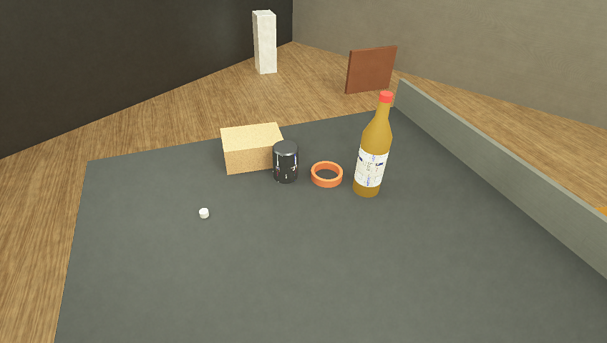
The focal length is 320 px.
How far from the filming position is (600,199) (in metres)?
2.181

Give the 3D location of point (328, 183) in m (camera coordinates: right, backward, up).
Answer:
(0.071, -0.914, -0.034)

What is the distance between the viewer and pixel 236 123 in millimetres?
2760

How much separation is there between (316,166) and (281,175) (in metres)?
0.117

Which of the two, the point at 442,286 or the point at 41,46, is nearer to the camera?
the point at 442,286

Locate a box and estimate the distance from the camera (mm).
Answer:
(249, 146), 919 mm

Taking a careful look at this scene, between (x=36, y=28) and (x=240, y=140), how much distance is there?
2196mm

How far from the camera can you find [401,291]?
68.4 cm

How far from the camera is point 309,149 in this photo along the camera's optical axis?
3.496 feet

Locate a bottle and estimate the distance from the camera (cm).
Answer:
(374,150), 79.6 cm

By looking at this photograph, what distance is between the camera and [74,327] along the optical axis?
0.602 meters

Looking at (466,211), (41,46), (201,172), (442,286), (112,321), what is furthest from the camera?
(41,46)

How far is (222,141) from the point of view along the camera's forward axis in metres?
0.936

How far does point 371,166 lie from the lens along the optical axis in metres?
0.827

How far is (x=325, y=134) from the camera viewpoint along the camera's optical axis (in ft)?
3.736

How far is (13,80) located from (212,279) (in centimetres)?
245.5

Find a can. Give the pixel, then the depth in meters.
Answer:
(285, 161), 0.874 meters

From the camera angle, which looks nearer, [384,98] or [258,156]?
[384,98]

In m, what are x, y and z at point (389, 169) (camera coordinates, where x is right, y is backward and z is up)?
(0.269, -1.000, 0.006)

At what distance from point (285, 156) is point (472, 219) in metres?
0.528
